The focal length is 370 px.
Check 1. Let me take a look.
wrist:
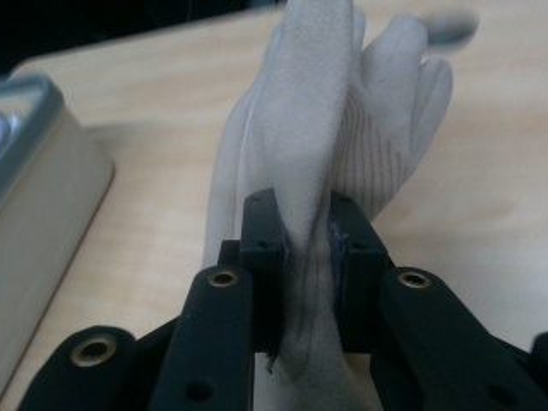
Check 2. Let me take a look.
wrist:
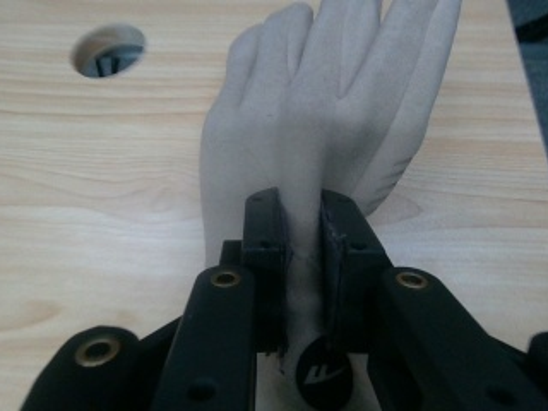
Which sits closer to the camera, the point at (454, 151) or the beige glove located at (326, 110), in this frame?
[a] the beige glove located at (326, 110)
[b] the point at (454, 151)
[a] the beige glove located at (326, 110)

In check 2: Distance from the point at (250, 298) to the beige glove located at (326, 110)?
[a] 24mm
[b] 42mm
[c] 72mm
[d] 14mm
[c] 72mm

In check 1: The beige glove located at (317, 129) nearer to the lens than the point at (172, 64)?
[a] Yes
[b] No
[a] Yes

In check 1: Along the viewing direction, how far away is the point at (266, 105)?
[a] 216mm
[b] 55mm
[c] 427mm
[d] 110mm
[d] 110mm

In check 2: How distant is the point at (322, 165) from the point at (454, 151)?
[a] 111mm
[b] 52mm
[a] 111mm

